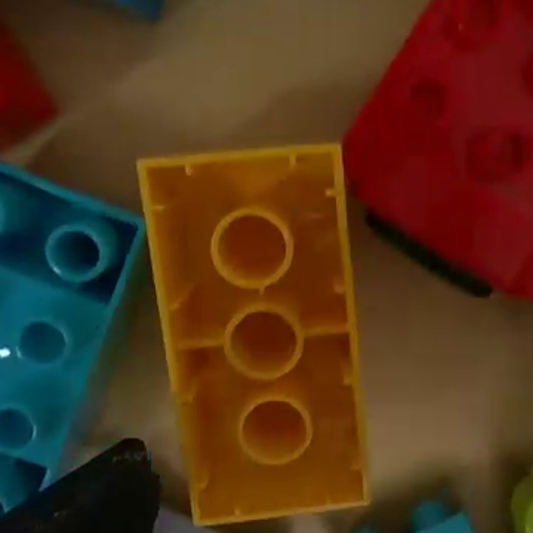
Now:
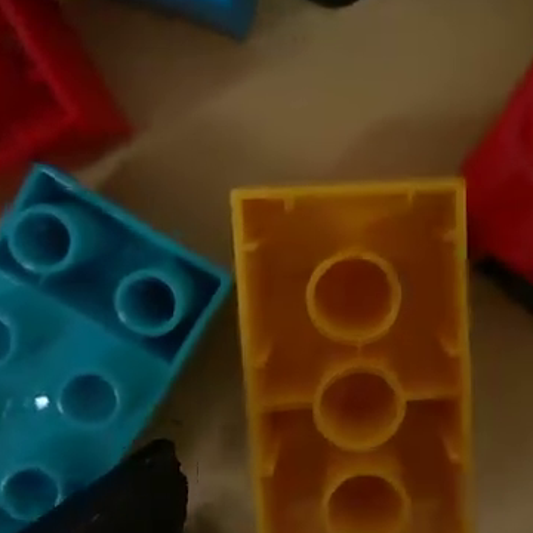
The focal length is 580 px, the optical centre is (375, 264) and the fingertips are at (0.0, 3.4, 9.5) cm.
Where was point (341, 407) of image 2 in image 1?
[250, 343]
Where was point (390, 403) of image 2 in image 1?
[291, 339]
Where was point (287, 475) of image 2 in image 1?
[208, 404]
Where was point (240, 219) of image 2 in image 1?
[147, 185]
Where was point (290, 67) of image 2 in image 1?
[194, 48]
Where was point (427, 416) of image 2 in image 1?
[330, 352]
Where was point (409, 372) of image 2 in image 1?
[307, 313]
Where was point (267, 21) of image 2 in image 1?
[171, 5]
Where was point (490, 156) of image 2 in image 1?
[368, 123]
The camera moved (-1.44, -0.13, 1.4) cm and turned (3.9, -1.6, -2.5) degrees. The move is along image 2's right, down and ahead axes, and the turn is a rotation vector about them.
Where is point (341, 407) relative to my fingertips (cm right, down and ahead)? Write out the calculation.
Match in image 1: (250, 343)
Lens distortion: small
Corrected for the turn = (250, 343) rotated by (-3.9, 1.6, 2.5) degrees = (261, 378)
Shift in x = 261 - 341 = -80 px
Pixels from centre = 261 - 375 = -114 px
Depth = (focal length * move right - pixels from centre * move ahead) / shift = (580 * (-1.44) - (-114) * 1.4) / (-80) = (-835.2 - (-159.6)) / (-80) = -675.6 / (-80) = 8.4 cm
Right of the camera = (x - centre x) * depth / focal length = (341 - 375) * 8.4 / 580 = -0.5 cm
Down from the camera = (y - centre y) * depth / focal length = (407 - 264) * 8.4 / 580 = 2.1 cm
Offset = (right, down, depth) - fingertips = (-0.5, 2.1, 8.4) - (0.0, 3.4, 9.5) = (-0.5, -1.3, -1.1) cm
Would the fingertips close on that exact spot? maybe
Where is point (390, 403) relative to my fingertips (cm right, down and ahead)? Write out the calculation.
Match in image 1: (291, 339)
Lens distortion: small
Corrected for the turn = (291, 339) rotated by (-3.9, 1.6, 2.5) degrees = (303, 376)
Shift in x = 303 - 390 = -87 px
Pixels from centre = 303 - 375 = -72 px
Depth = (focal length * move right - pixels from centre * move ahead) / shift = (580 * (-1.44) - (-72) * 1.4) / (-87) = (-835.2 - (-100.8)) / (-87) = -734.4 / (-87) = 8.4 cm
Right of the camera = (x - centre x) * depth / focal length = (390 - 375) * 8.4 / 580 = 0.2 cm
Down from the camera = (y - centre y) * depth / focal length = (403 - 264) * 8.4 / 580 = 2.0 cm
Offset = (right, down, depth) - fingertips = (0.2, 2.0, 8.4) - (0.0, 3.4, 9.5) = (0.2, -1.4, -1.1) cm
Would the fingertips close on that exact spot? maybe
